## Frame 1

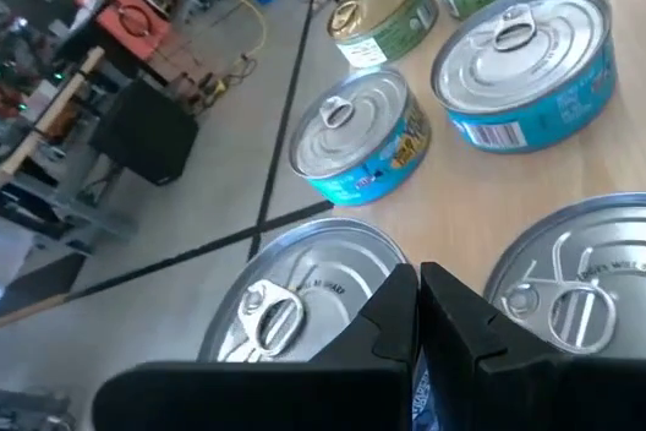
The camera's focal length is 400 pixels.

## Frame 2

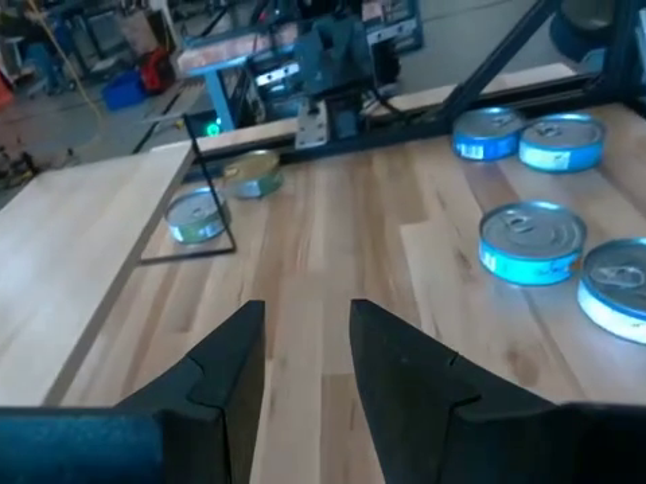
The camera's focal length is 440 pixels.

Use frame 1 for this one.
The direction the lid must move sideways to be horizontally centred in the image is left.
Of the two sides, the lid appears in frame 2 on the right.
